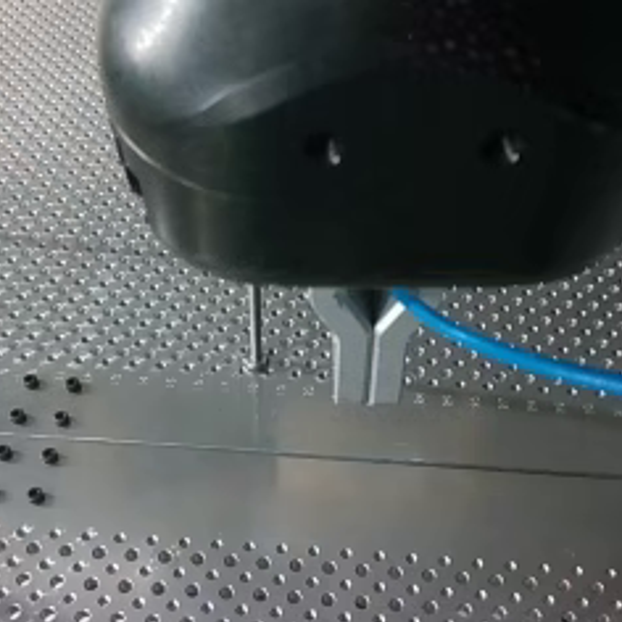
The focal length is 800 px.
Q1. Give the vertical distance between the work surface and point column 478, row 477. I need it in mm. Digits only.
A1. 0

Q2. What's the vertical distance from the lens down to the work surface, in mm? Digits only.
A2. 458

